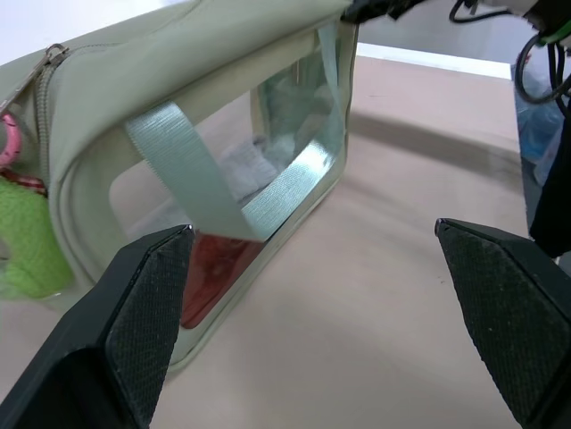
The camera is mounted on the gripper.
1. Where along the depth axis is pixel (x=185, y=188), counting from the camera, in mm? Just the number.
149
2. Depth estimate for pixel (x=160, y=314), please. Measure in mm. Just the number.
76
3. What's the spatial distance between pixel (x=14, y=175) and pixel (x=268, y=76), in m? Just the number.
0.126
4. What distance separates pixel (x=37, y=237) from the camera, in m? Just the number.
0.139
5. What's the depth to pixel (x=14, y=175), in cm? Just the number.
13.7
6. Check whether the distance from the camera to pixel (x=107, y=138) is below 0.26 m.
Yes.
